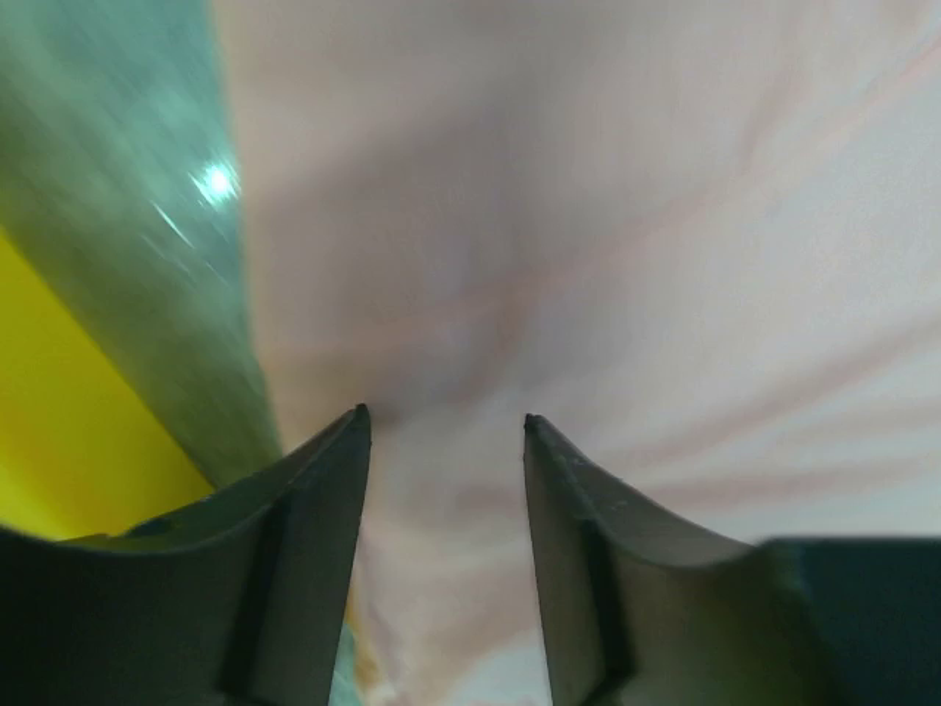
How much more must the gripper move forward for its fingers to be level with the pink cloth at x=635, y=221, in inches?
About 1.8 inches.
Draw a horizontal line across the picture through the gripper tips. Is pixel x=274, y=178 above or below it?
In the picture, pixel x=274, y=178 is above the gripper tips.
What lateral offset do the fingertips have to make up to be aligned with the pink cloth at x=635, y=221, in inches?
Estimate: 2.0 inches right.
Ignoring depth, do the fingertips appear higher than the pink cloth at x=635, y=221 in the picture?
No.
